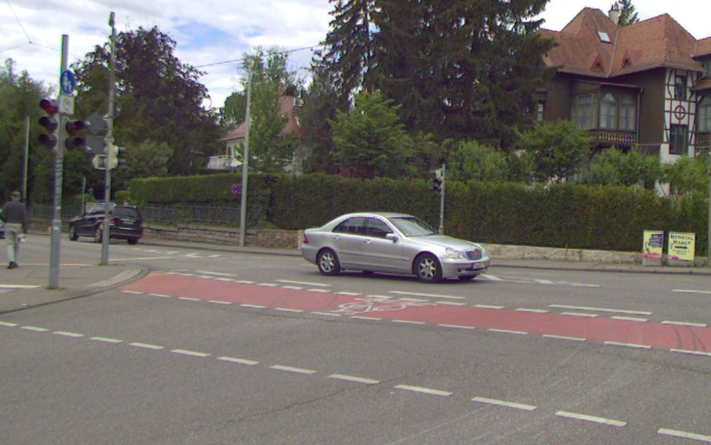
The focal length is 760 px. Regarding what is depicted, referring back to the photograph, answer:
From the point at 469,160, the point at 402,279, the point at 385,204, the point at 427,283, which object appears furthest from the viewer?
the point at 469,160

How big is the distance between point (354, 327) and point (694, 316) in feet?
15.3

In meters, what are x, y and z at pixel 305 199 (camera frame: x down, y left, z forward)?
(-0.98, 2.21, 33.66)

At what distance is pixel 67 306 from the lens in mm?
10774

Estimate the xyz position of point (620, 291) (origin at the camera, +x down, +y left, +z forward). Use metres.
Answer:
(1.14, -4.53, 12.87)

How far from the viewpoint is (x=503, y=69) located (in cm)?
4330

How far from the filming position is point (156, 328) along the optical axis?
353 inches

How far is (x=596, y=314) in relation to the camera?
394 inches

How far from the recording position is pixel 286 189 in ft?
112

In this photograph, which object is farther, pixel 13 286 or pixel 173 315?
pixel 13 286

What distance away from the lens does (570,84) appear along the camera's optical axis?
5348cm

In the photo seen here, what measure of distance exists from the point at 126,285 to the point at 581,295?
770cm

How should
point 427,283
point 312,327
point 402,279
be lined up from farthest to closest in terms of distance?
point 402,279, point 427,283, point 312,327

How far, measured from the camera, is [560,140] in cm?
3630

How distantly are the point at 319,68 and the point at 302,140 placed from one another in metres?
11.1

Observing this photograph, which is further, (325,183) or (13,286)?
(325,183)

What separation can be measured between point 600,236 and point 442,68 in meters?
16.8

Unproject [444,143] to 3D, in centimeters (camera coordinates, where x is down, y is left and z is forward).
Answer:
(-420, -492, 4146)

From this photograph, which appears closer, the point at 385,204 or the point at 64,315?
the point at 64,315

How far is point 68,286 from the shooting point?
42.1ft

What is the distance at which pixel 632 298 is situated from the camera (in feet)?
38.6

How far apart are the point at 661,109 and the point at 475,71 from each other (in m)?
15.6

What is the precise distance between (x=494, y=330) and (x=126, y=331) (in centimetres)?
422
